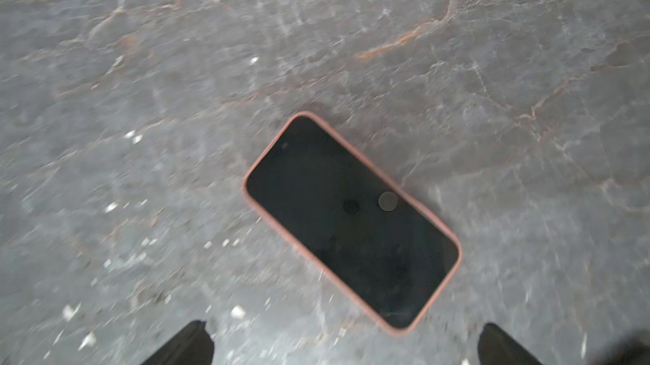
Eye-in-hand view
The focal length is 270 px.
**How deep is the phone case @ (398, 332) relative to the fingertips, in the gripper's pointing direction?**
about 59mm

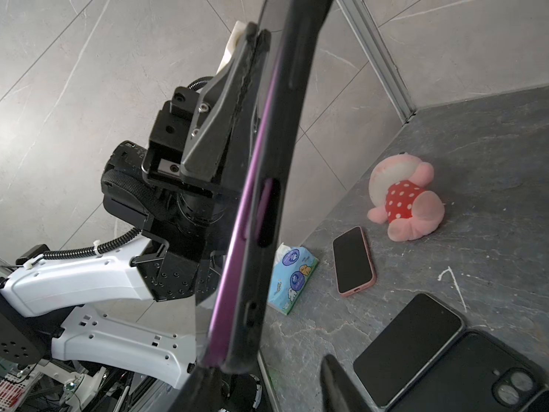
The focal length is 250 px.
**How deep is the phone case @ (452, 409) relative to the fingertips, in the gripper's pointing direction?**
about 92mm

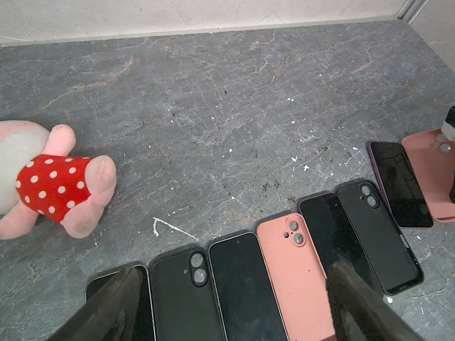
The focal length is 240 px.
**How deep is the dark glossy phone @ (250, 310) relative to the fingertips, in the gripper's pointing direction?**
about 115mm

